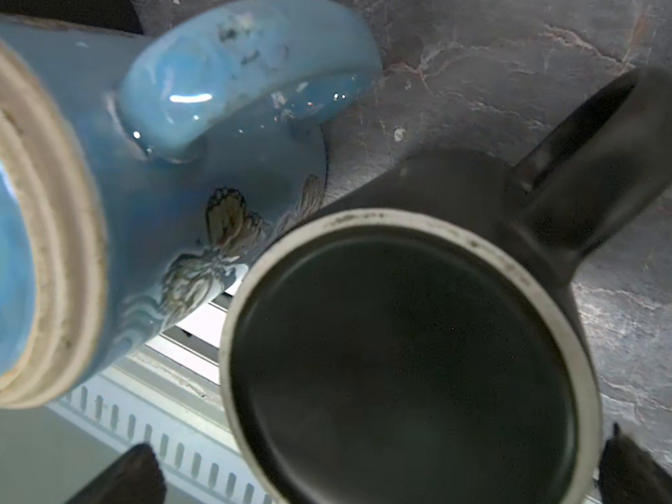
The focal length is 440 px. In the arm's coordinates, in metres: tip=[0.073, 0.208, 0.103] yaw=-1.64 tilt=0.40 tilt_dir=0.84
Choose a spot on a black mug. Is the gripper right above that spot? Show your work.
Black mug: at (408, 397)
Spot straight below the gripper: (377, 462)
Offset right in the picture ~ 0.006 m
Offset up in the picture ~ 0.016 m
Picture right, in the arm's axes = (cos(yaw), sin(yaw)) = (cos(-1.64), sin(-1.64)) = (-0.069, -0.998)
Picture up, in the arm's axes = (-sin(yaw), cos(yaw)) = (0.998, -0.069)
Move = offset right * picture right + offset up * picture up = 0.006 * (-0.069, -0.998) + 0.016 * (0.998, -0.069) = (0.016, -0.007) m
Goal = tip + move = (0.073, 0.208) + (0.016, -0.007) = (0.089, 0.201) m
Length of the move = sqrt(0.016**2 + (-0.007)**2) = 0.017 m
Lined up (within 0.02 m)? 0.017 < 0.02, so yes
